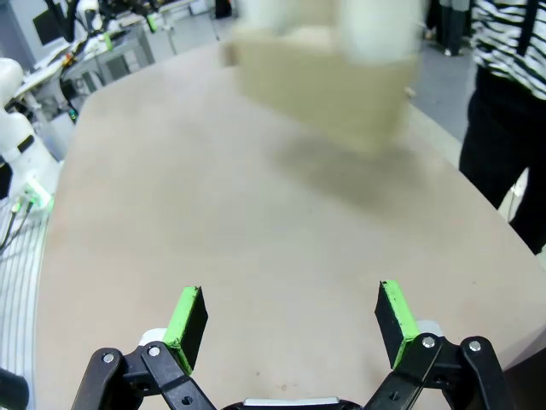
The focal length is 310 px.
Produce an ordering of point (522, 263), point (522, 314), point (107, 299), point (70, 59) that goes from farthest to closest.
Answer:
point (70, 59) > point (107, 299) > point (522, 263) > point (522, 314)

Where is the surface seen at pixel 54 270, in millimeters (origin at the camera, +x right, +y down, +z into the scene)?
(-316, 83, 364)

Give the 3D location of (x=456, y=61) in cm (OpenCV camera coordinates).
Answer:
(173.1, -141.9, 233.0)

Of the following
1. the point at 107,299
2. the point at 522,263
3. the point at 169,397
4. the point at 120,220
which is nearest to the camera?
the point at 169,397

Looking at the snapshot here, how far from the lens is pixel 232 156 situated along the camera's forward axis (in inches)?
17.58

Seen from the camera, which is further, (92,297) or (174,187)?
(174,187)

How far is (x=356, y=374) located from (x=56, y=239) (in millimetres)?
454

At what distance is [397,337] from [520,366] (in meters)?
0.183

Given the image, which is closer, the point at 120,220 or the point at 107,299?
the point at 107,299

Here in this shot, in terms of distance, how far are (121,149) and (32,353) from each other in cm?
44.2

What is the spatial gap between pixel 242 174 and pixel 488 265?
32.5 centimetres

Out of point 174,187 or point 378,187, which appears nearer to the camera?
point 378,187

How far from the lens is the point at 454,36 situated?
7.554 ft

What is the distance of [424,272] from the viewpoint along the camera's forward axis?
284 millimetres

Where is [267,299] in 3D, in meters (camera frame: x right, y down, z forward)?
(-0.006, 0.085, 0.297)

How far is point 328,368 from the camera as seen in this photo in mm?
244

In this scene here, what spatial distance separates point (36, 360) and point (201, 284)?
250mm

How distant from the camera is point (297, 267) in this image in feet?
1.031

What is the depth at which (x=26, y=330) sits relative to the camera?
46.0 cm

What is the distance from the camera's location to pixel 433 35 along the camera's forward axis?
261.9 cm

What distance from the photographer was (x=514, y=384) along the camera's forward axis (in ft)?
0.583

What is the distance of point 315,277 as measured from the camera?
0.999 feet

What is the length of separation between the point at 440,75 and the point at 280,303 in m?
2.645
